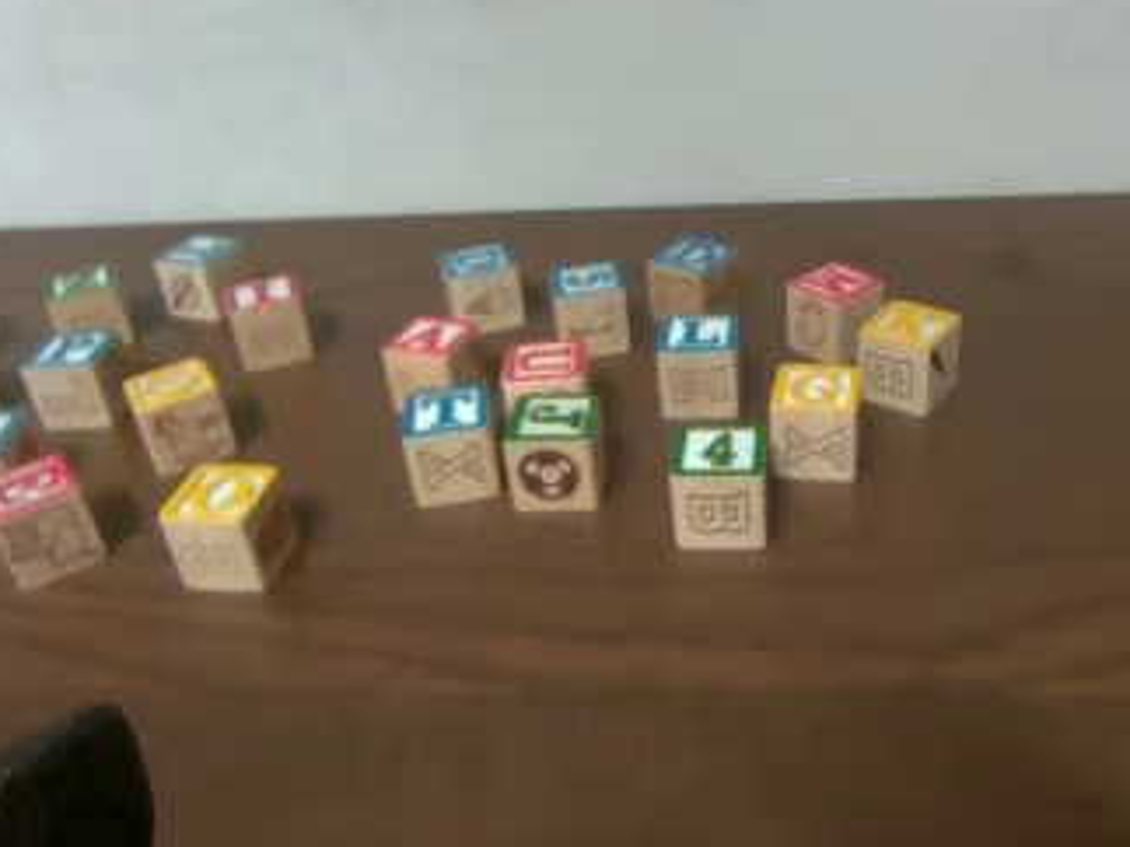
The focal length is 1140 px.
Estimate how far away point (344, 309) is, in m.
0.54
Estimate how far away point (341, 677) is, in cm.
33.7
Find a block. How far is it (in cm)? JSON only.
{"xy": [225, 519], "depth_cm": 35.6}
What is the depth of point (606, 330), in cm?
48.4
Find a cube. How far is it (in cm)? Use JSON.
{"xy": [907, 337], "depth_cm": 42.6}
